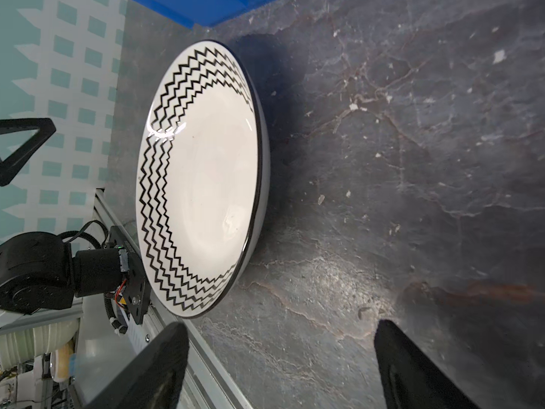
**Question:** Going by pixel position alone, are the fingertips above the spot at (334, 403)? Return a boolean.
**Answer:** True

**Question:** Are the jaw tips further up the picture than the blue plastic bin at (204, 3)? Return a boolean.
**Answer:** False

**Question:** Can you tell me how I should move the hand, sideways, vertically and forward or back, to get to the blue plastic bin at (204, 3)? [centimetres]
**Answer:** 6.4 centimetres to the left / 12.9 centimetres up / 20.4 centimetres forward

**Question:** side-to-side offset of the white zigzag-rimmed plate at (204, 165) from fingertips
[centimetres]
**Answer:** 7.2 centimetres to the left

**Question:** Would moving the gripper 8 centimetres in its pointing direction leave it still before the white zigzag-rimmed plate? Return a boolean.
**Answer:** True

